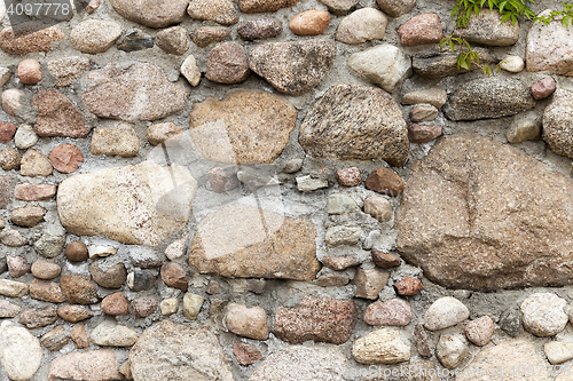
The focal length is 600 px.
What's the end-to-end length of the weathered stone seen at (127, 203) (metres)? 0.41 m
Figure out the length of the flat angular stone seen at (254, 245). Report lengths in metres. 0.36 m
What would a ruler say the white stone seen at (382, 65) is, lengthwise (metres)? 0.19 m
Straight-line distance, the flat angular stone seen at (254, 245) to the white stone seen at (382, 65) (metres)? 0.65 m
